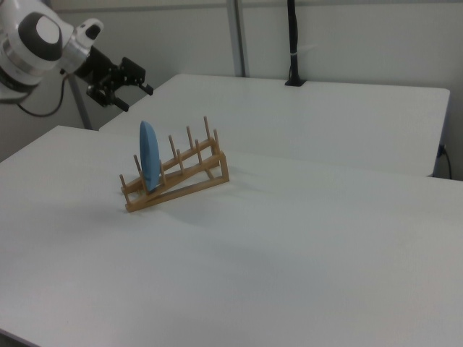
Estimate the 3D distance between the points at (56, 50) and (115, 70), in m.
0.172
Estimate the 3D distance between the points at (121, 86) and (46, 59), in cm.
22.4
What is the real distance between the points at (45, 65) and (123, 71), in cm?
22.0
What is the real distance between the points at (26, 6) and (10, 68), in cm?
12.9
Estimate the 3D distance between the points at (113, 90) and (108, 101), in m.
0.047
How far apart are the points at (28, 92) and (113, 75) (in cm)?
19.2
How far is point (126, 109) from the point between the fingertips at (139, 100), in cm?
4.4
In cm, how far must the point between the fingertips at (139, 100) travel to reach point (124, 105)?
4.5
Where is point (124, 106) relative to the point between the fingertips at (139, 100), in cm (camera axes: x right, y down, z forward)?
-4.0, 1.4, 1.2
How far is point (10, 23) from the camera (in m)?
0.820
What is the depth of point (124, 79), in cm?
101.8
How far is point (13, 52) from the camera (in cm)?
80.7
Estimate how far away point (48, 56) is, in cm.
81.9
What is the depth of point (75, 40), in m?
0.919
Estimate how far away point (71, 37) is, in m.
0.913
